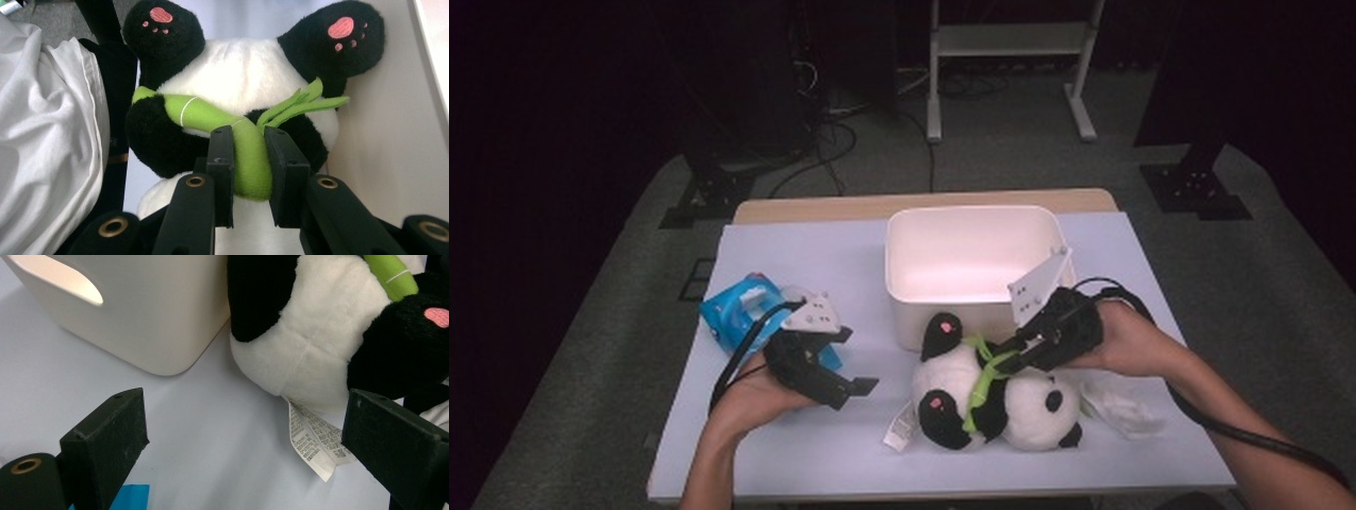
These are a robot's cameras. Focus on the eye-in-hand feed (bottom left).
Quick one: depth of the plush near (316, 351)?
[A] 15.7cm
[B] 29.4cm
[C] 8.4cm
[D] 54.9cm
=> A
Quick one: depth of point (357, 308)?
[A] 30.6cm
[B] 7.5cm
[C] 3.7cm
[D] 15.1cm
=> D
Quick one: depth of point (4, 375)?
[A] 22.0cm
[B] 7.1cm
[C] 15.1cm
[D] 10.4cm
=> A
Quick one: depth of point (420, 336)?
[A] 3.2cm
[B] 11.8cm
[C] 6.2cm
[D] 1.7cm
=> B
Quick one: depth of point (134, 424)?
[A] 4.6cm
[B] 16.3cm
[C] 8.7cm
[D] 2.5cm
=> C
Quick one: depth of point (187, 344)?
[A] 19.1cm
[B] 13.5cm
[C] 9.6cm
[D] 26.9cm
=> A
